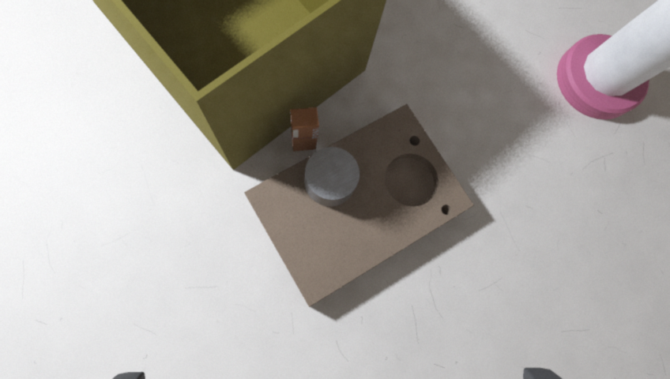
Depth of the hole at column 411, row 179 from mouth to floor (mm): 13
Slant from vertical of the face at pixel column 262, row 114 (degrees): 0
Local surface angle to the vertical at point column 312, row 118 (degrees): 90
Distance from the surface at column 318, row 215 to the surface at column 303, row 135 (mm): 72
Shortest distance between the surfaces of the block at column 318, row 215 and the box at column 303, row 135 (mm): 9
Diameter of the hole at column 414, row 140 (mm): 10
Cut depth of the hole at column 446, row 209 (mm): 17
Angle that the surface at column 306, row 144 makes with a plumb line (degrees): 0
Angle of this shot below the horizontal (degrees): 76
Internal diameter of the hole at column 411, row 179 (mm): 50
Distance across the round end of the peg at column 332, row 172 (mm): 46
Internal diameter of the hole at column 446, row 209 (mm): 10
